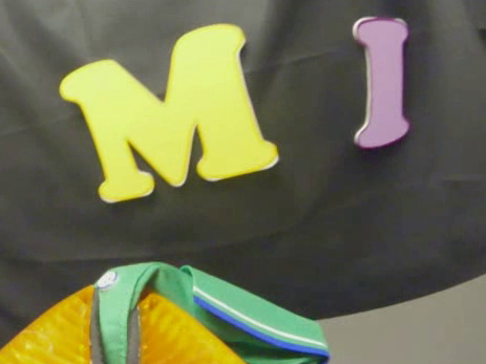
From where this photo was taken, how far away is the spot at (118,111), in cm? Approximately 57.2 centimeters
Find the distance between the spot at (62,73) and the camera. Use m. Approximately 0.534 meters
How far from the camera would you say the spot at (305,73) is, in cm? Approximately 58.5 centimeters
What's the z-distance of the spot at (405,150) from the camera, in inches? Approximately 26.2 inches
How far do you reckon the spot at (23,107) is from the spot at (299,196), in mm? Approximately 593 millimeters
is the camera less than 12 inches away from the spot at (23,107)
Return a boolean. False
